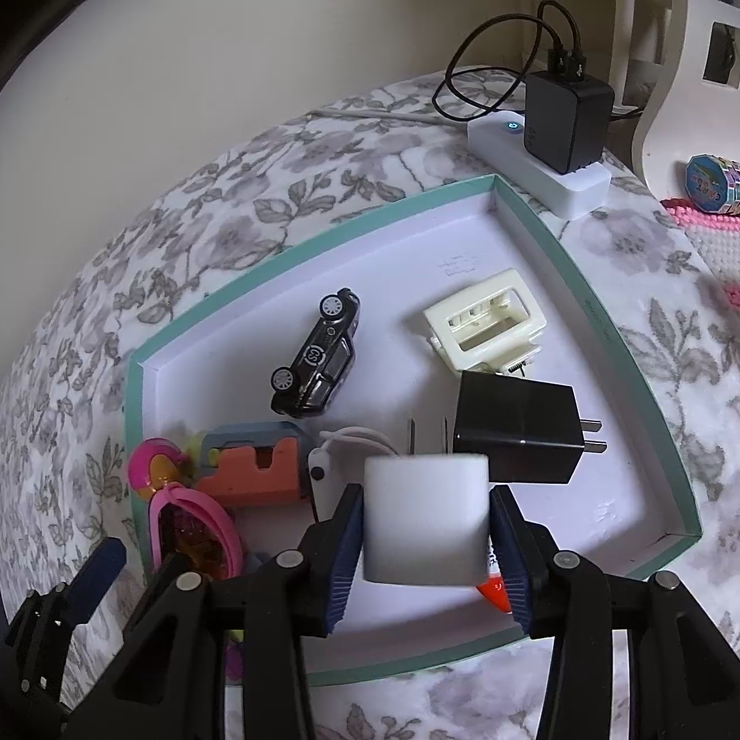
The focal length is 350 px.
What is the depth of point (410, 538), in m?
0.099
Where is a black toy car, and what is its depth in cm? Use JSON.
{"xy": [316, 356], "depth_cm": 16.2}
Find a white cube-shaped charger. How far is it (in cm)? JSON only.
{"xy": [424, 518], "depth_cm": 10.1}
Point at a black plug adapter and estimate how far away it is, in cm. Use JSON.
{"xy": [516, 432], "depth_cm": 13.2}
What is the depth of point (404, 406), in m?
0.179
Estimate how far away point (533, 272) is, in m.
0.190
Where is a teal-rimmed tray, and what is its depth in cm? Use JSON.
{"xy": [598, 319], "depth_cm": 15.5}
